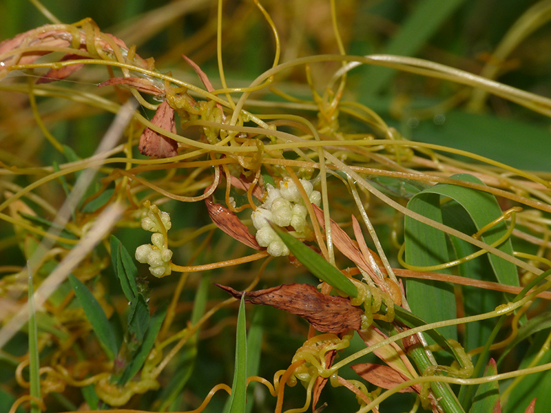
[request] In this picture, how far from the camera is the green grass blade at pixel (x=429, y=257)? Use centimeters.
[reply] 9.8 centimeters.
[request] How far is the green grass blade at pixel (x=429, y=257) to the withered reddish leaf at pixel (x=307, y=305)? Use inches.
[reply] I'd say 0.9 inches.
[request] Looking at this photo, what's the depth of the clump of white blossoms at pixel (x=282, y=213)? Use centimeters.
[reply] It's 8.8 centimeters away.
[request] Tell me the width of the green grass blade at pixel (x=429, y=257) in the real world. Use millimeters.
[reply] Approximately 6 millimeters.
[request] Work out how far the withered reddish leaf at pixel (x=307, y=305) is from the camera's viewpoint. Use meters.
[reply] Roughly 0.084 meters from the viewpoint.
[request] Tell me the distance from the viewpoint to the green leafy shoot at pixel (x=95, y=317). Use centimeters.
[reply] Estimated at 10.2 centimeters.
